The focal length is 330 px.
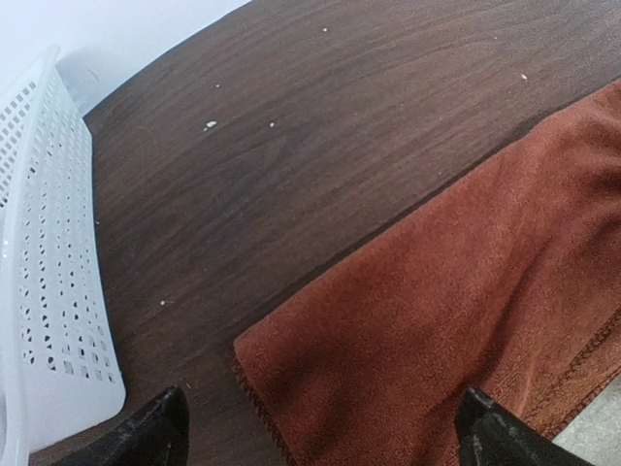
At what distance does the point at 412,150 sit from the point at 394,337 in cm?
11.3

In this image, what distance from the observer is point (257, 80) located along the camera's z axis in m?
0.25

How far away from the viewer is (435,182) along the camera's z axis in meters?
0.18

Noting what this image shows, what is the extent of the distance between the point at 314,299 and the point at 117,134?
0.26 meters

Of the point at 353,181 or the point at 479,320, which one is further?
the point at 353,181

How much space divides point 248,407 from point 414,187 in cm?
15.4

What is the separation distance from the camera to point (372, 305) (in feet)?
0.52

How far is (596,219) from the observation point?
5.61 inches

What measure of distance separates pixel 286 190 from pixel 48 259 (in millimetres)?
149

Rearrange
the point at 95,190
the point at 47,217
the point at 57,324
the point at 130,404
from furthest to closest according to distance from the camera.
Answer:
the point at 95,190
the point at 130,404
the point at 47,217
the point at 57,324

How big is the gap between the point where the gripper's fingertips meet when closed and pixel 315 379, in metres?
0.06

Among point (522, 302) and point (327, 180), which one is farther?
point (327, 180)

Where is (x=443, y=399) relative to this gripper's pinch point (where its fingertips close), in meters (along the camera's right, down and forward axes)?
(0.057, 0.020, 0.040)

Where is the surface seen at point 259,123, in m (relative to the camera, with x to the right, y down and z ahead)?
(-0.044, -0.087, 0.227)

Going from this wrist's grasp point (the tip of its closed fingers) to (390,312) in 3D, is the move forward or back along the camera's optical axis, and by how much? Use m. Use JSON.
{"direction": "forward", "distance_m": 0.060}

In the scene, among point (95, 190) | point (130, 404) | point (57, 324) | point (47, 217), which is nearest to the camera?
point (57, 324)

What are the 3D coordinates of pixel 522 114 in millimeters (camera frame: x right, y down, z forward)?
(142, -90, 186)

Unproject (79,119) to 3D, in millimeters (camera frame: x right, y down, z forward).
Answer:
(-232, -118, 242)

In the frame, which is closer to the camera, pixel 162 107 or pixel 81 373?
pixel 81 373

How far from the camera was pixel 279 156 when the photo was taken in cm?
21.1

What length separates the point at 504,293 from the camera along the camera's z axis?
5.68 inches

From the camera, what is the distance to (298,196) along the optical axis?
19.7 centimetres

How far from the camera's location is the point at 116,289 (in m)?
0.20

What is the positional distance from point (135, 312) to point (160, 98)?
0.21 m

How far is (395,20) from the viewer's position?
24.6 centimetres

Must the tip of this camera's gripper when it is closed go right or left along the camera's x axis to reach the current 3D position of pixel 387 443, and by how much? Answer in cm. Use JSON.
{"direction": "right", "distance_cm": 3.1}

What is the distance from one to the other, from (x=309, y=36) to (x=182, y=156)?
6.20 inches
